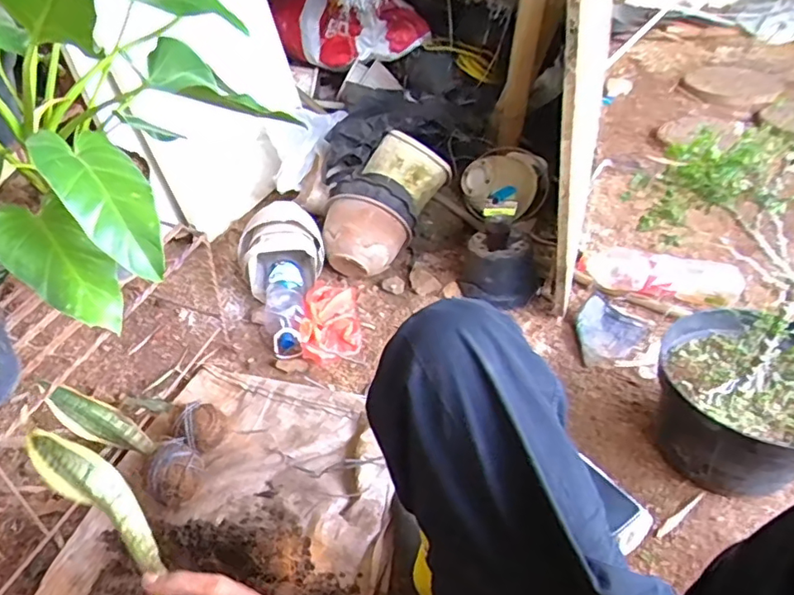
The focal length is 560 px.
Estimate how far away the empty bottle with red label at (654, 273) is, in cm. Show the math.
Opposite edges: (580, 261), (745, 287)
True span ≈ 35.0 cm
Apparent span = sqrt((745 - 580)^2 + (287 - 261)^2) = 167 px
Depth = focal length * true span / apparent span = 560 * 35.0 / 167 = 117.4 cm
